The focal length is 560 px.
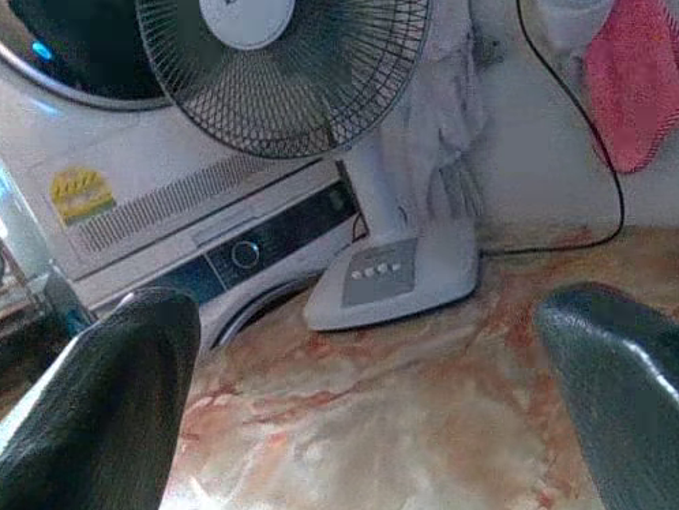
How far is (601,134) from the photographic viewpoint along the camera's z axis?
68.2 cm

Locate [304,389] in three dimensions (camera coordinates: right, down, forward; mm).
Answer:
(-38, 144, 590)

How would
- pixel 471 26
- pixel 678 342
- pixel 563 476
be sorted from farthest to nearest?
pixel 471 26 > pixel 563 476 > pixel 678 342

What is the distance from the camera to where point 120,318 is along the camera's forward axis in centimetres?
8.3

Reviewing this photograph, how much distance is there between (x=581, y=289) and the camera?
94 millimetres

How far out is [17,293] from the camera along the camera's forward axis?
3.207 feet

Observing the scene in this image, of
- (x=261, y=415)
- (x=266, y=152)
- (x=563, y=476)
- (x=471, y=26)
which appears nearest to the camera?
(x=563, y=476)

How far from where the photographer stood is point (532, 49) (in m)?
0.738

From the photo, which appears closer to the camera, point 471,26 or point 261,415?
point 261,415

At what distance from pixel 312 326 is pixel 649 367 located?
630mm

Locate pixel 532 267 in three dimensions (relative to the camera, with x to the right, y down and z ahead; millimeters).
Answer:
(227, 15, 659)

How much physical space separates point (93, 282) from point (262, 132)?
0.413 metres

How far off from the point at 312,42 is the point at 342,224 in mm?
423

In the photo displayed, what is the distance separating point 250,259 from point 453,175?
14.42 inches

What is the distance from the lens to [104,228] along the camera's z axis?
869 mm

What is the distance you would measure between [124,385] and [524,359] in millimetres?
477

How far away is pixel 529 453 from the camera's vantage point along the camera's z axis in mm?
392

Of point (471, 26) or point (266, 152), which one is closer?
point (266, 152)

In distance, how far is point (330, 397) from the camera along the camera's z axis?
556 millimetres

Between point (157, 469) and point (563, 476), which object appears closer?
point (157, 469)

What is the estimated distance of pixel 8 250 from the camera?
3.176 ft

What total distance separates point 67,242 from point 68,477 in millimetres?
889

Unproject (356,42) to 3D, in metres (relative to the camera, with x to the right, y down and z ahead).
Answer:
(0.018, -0.233, 0.621)
